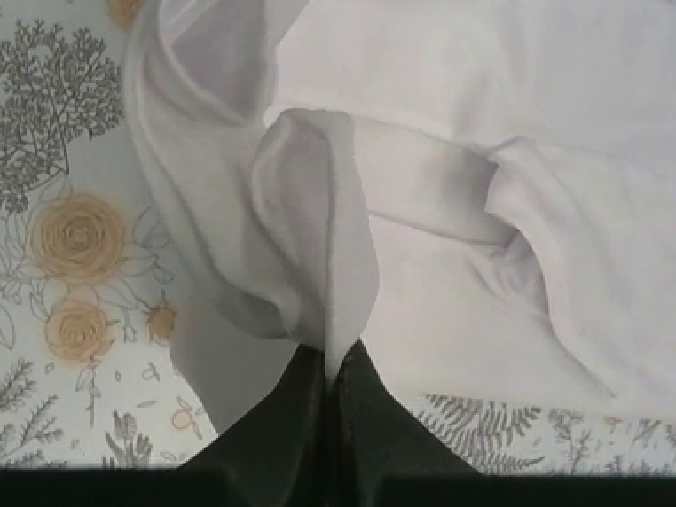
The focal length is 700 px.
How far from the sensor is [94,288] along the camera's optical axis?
31.0 cm

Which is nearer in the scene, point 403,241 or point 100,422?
point 100,422

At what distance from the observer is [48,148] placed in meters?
0.29

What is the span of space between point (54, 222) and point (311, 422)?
24.0 cm

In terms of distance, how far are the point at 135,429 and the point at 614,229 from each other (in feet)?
0.93

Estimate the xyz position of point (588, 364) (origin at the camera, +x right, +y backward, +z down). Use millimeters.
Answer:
(147, -407, 65)

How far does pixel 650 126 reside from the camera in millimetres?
397

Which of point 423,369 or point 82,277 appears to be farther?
point 423,369

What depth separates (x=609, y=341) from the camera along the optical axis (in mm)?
409

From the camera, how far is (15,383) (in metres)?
0.30

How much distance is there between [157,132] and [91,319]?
20.3cm

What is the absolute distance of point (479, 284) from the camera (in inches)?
14.80

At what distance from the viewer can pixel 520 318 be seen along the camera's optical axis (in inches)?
15.27

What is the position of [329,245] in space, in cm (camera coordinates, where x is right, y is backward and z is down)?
(-0.2, -13.1, -0.1)

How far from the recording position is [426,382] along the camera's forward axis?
37.4 cm

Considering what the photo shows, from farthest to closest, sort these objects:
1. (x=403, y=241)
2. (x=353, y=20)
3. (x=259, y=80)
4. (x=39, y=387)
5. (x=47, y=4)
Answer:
1. (x=403, y=241)
2. (x=353, y=20)
3. (x=39, y=387)
4. (x=47, y=4)
5. (x=259, y=80)

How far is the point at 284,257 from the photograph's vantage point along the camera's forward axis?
0.443 feet

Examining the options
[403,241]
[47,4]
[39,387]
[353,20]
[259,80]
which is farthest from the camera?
[403,241]

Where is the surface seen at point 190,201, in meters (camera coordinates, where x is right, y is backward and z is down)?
(-0.028, -0.134, -0.010)

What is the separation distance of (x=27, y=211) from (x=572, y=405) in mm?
312

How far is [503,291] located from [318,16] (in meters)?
0.17

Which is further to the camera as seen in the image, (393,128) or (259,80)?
(393,128)

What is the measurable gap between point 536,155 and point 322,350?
0.27 metres
